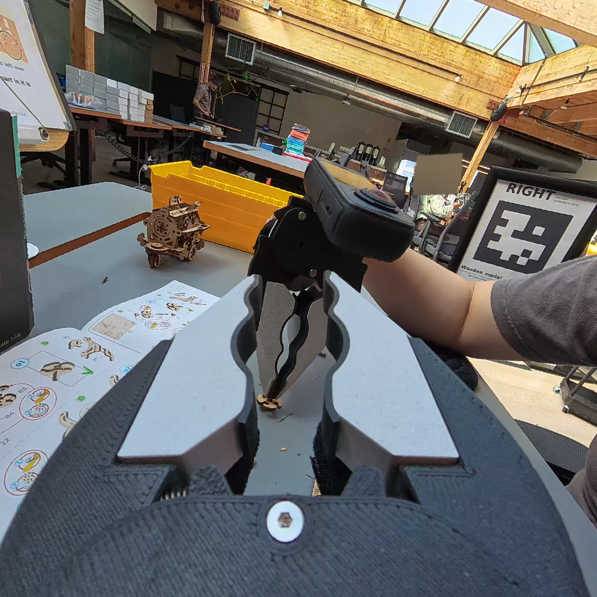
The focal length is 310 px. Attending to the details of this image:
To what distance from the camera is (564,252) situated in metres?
0.731

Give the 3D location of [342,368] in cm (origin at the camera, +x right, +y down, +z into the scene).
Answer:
(1.2, 1.9, 8.3)

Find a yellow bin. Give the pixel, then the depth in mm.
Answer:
[220,201], 547 mm

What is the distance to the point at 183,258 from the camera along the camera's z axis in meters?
0.488

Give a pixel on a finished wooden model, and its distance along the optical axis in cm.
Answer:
(174, 230), 42.5 cm

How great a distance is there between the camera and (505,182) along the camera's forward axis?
742mm

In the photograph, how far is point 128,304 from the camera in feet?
1.086

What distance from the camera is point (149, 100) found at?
306.1 centimetres

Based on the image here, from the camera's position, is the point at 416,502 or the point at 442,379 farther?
the point at 442,379

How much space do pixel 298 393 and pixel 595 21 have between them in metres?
5.151

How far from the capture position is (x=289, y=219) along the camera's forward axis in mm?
222

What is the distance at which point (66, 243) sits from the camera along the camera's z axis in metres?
0.423

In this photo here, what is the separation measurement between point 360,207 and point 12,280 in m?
0.255

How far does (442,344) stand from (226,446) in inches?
16.62

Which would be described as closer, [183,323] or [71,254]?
[183,323]

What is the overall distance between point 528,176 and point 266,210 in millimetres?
615

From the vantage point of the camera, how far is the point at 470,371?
39.8cm

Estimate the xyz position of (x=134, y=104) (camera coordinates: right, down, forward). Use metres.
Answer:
(-1.488, -1.768, 2.863)

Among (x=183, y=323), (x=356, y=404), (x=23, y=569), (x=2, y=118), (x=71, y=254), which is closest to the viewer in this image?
(x=23, y=569)
